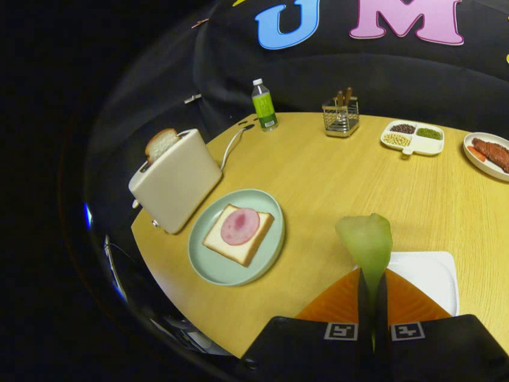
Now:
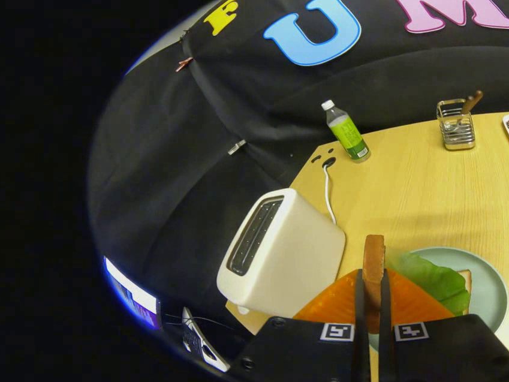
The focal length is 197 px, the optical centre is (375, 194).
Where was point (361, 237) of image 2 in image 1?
[229, 181]
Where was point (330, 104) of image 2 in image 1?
[259, 81]
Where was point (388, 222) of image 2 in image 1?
[249, 175]
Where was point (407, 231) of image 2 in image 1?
[255, 183]
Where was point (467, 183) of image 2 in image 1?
[317, 160]
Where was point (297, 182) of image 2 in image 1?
[219, 137]
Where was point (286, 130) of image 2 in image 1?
[235, 96]
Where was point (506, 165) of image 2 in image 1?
[360, 154]
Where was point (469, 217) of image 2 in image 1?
[298, 182]
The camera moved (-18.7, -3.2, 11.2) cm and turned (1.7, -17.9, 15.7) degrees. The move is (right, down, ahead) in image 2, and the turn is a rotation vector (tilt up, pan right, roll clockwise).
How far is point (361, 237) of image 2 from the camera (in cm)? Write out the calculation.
Same point in image 1: (229, 181)
Lens distortion: too large to triangulate
Depth by eye ≈ 36.0 cm
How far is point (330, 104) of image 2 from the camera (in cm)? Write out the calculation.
Same point in image 1: (259, 81)
Lens distortion: too large to triangulate
Depth by eye ≈ 44.9 cm
